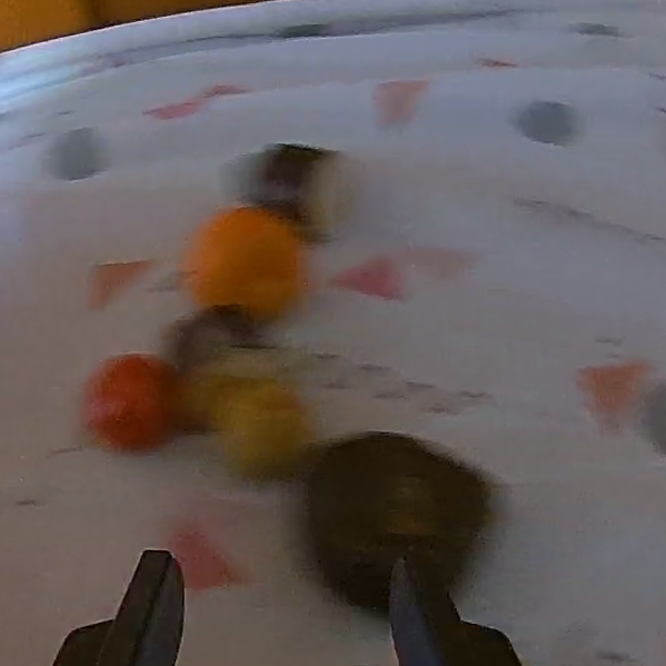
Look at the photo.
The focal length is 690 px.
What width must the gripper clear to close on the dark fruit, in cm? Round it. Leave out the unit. 5
